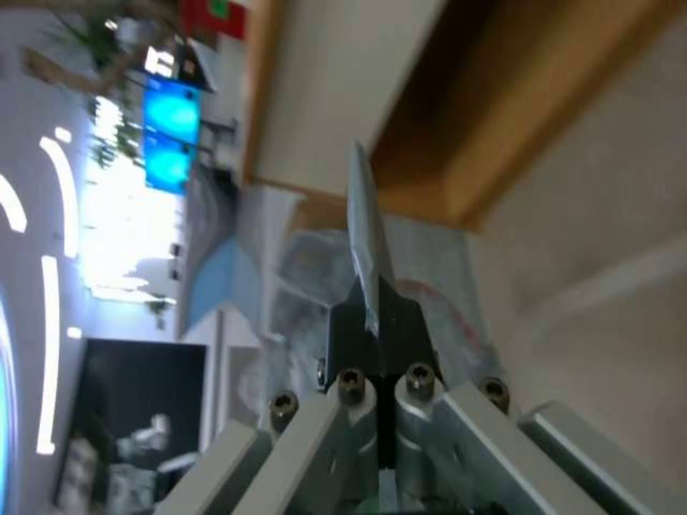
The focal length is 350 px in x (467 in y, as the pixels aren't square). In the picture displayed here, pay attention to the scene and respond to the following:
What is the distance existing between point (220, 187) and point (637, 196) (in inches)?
193.64

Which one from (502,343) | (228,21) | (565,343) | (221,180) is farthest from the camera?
(221,180)

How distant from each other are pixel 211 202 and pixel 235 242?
1.742 feet

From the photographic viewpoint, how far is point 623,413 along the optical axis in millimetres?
423

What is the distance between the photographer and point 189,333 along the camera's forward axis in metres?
4.837

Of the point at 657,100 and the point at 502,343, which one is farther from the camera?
the point at 502,343

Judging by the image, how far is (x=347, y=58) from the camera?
377mm

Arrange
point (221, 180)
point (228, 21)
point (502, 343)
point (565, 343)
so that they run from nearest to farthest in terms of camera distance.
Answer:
point (565, 343), point (502, 343), point (228, 21), point (221, 180)

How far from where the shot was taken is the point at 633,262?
422 mm

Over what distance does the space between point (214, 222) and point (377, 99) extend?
4737 millimetres

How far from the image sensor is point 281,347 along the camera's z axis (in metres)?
1.337

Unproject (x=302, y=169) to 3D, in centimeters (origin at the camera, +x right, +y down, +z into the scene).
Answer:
(-5.9, -9.3, 47.8)

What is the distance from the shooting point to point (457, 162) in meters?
0.624

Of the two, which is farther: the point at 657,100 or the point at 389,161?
the point at 389,161

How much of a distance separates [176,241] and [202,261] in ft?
1.519

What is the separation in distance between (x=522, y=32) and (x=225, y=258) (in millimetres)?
4865

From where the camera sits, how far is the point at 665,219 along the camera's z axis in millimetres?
395

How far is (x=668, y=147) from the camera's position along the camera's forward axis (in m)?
0.396

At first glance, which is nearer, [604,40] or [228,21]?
[604,40]

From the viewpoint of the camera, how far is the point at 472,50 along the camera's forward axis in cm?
60.8

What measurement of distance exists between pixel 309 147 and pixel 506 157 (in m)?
0.301

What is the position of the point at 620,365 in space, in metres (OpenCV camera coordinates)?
(0.341, 0.099, 0.430)

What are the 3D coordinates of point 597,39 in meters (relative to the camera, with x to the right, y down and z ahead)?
(0.302, -0.198, 0.414)
